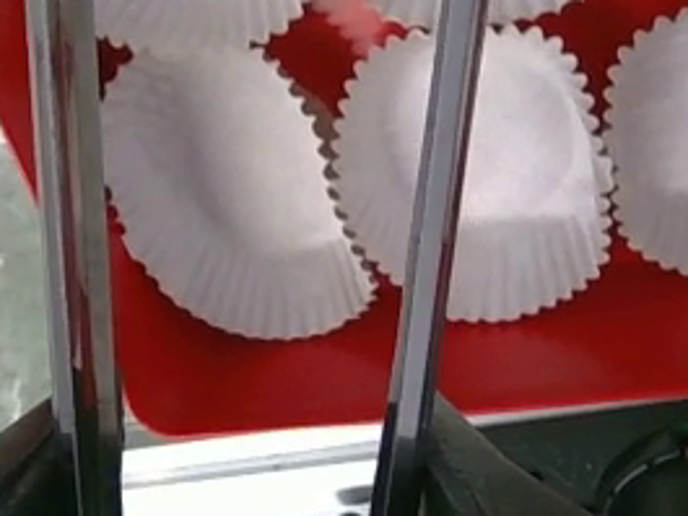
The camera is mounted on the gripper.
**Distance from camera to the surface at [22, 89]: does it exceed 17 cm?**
yes

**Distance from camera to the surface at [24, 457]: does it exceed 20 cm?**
no

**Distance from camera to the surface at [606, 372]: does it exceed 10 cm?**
yes

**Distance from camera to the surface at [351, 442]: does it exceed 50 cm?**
no

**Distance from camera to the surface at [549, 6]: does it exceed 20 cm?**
yes

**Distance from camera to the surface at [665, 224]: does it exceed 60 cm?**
no

